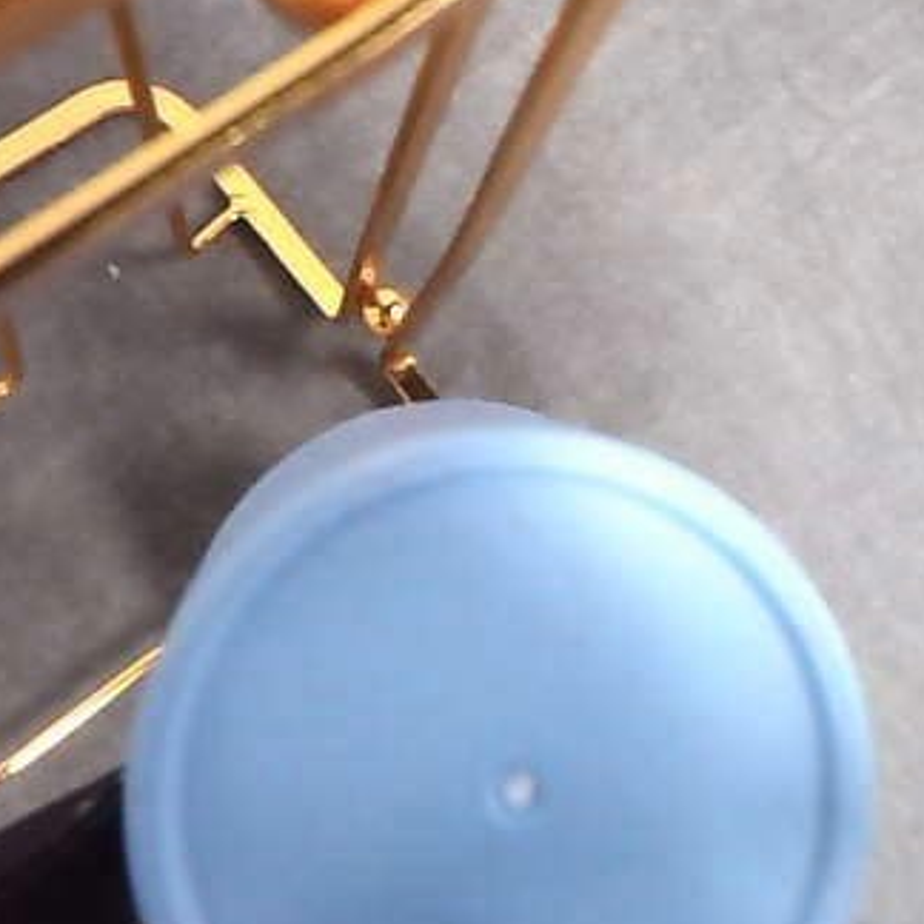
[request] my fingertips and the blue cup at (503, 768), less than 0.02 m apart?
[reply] No
